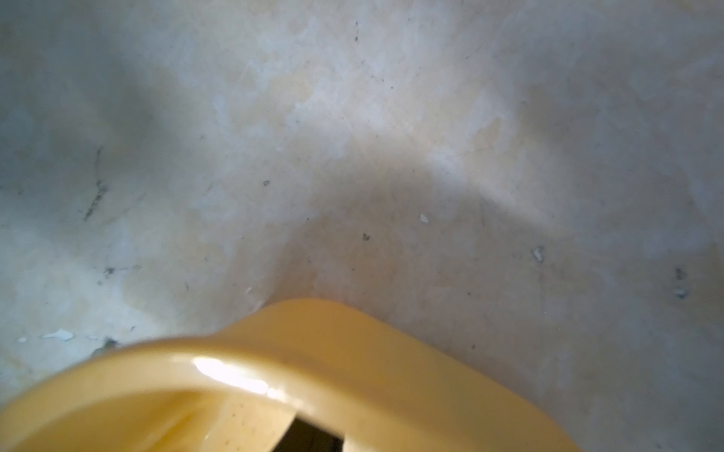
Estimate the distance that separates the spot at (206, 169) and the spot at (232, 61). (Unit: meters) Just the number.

0.040

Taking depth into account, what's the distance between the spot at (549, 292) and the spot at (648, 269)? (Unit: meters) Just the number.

0.037

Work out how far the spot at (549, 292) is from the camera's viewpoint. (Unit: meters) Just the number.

0.096

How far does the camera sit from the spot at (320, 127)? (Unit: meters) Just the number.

0.098

